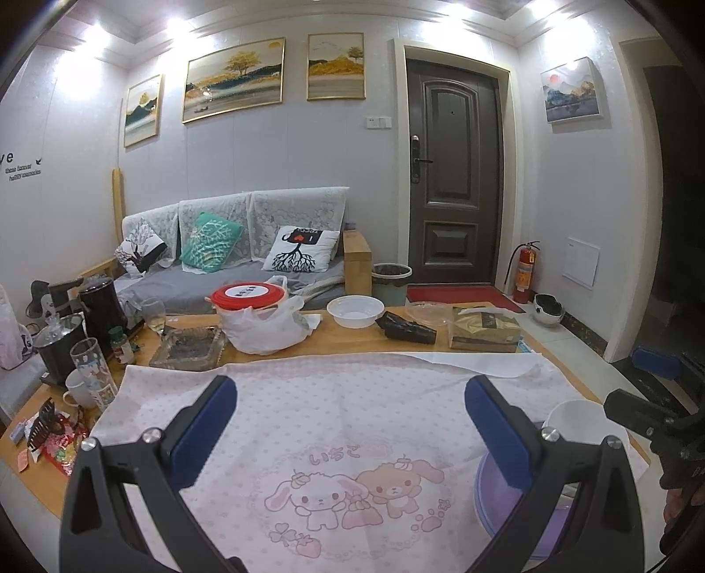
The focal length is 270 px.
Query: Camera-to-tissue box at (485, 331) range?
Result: 20.3 inches.
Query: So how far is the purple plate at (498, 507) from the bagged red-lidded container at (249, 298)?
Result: 22.1 inches.
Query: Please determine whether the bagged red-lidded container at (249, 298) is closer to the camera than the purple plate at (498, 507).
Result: No.
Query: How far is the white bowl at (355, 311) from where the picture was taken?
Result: 28.7 inches.
